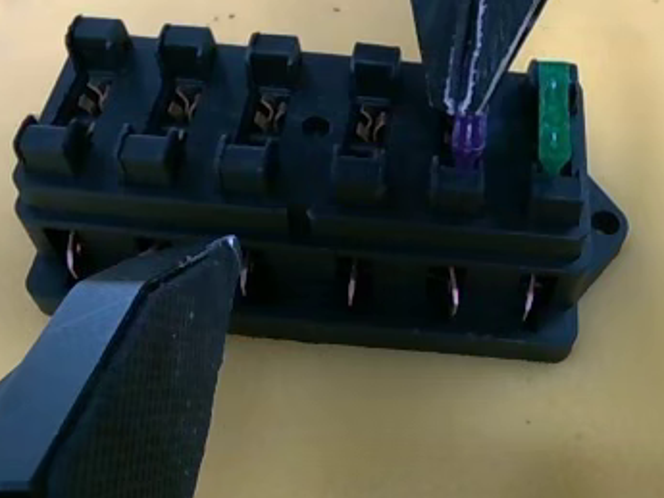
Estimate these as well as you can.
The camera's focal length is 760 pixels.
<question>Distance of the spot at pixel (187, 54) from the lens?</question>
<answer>Approximately 13.0 centimetres</answer>
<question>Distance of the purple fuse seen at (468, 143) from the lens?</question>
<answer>Approximately 11.1 centimetres</answer>
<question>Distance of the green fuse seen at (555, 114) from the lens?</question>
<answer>Approximately 11.4 centimetres</answer>
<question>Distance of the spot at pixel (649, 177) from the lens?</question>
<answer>Approximately 14.8 centimetres</answer>
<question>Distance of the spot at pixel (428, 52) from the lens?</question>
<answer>Approximately 9.9 centimetres</answer>
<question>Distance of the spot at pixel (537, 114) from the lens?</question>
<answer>Approximately 11.7 centimetres</answer>
